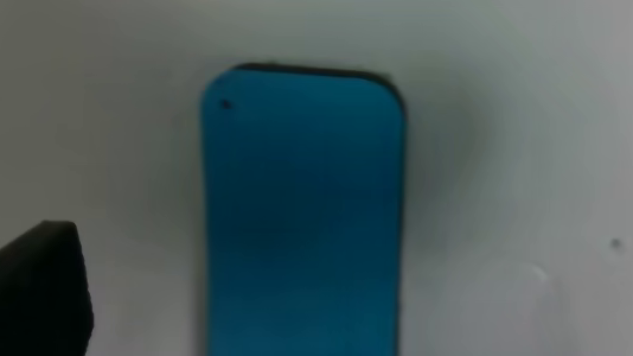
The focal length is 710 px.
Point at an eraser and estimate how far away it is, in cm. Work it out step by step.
Pixel: (302, 222)
Edges: (206, 226), (401, 226)
Size in pixels = 401 - 206 = 195 px
Real size ≈ 5.2 cm
Depth = focal length · real size / size in pixels = 710 · 5.2 / 195 = 18.9 cm
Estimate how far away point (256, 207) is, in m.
0.19
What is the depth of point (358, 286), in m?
0.19
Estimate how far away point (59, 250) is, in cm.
10.8
